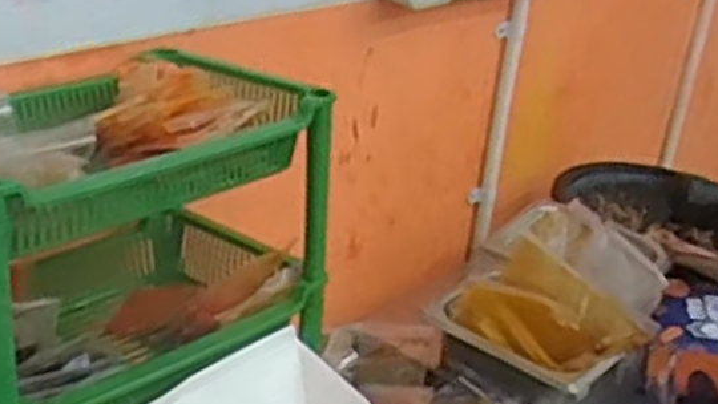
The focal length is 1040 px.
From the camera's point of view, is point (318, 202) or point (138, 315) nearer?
point (318, 202)

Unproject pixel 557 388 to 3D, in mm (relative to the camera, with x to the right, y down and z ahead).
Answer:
(177, 167, 933)

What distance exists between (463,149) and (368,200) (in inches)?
8.18

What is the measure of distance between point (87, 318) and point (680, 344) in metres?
0.615

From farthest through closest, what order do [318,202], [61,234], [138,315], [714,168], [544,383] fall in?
[714,168] → [544,383] → [138,315] → [318,202] → [61,234]

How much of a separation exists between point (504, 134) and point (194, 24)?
627 millimetres

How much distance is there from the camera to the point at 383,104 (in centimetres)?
116.5

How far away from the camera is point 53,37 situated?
30.61 inches

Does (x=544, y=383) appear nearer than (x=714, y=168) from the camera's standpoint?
Yes

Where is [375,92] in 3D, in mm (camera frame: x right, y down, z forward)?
(18, -119, 1138)

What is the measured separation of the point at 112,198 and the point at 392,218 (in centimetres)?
61.9

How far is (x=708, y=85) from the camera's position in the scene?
2091 mm

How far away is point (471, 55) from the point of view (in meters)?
1.286

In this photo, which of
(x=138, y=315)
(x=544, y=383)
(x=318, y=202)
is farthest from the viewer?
(x=544, y=383)

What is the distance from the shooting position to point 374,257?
1236 mm

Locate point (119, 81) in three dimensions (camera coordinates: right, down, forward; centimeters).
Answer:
(-18.4, -9.2, 79.0)

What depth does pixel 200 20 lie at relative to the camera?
0.901 m

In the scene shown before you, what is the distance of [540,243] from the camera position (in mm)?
1014

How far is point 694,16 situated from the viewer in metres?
1.954

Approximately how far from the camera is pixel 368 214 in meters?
1.207

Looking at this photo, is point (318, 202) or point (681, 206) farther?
point (681, 206)

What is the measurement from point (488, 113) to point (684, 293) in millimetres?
354

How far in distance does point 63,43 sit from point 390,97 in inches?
18.09
